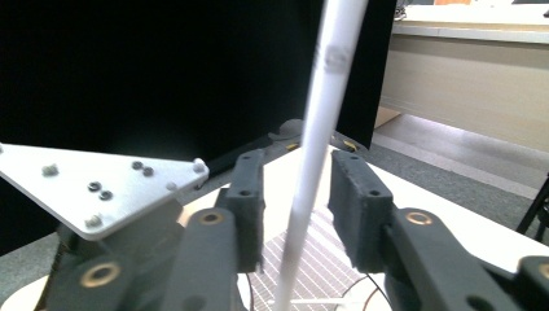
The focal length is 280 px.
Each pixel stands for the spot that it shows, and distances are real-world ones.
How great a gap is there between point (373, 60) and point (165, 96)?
955mm

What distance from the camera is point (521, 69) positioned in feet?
3.726

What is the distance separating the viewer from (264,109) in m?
1.633

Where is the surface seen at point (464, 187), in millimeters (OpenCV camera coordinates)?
(957, 164, 1404)

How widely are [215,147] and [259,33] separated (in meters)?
0.632

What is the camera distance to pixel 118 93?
1.129 metres

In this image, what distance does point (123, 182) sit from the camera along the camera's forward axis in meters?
0.124

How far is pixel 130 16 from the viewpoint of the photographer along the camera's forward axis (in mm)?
1041

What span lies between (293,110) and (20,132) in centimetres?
129.8

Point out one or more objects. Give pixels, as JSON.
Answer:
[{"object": "chopstick", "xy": [324, 97]}]

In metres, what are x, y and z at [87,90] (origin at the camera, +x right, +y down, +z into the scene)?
(-0.705, -0.244, 1.057)

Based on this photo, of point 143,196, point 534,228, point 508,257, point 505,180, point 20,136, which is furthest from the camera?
point 505,180

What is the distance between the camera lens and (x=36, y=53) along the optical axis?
3.028 ft

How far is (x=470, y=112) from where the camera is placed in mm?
1355

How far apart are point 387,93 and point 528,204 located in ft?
2.814

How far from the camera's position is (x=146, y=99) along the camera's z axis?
47.34 inches

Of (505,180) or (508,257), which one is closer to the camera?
(508,257)
